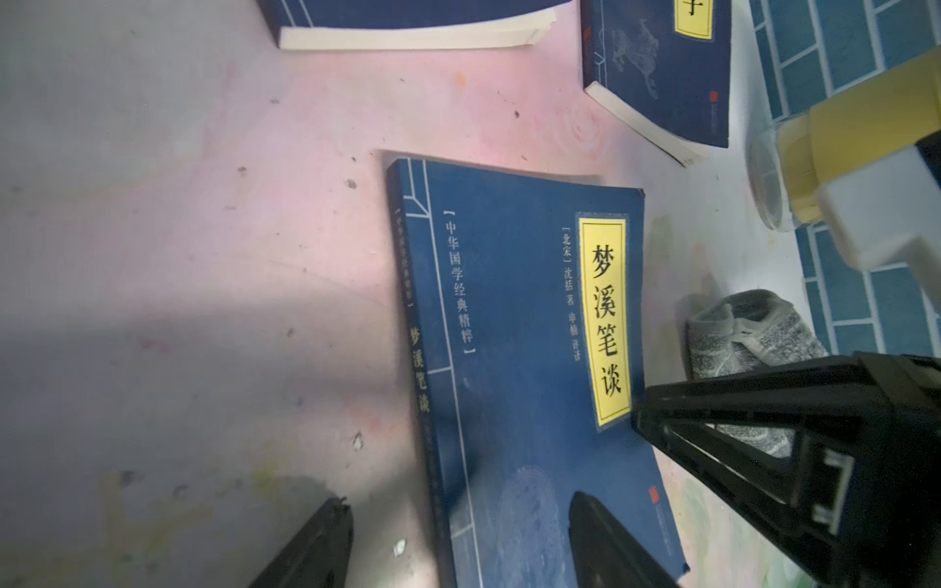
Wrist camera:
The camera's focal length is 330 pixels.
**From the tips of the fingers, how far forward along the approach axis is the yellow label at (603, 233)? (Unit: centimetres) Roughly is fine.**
10

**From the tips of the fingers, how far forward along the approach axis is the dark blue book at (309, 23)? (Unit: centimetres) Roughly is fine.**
6

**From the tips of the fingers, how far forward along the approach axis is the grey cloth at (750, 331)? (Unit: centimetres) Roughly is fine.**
14

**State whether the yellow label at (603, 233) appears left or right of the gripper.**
right

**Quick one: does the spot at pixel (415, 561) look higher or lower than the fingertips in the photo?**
lower

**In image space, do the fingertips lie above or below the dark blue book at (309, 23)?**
below

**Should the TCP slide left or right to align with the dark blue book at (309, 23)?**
left

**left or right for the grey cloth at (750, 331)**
right

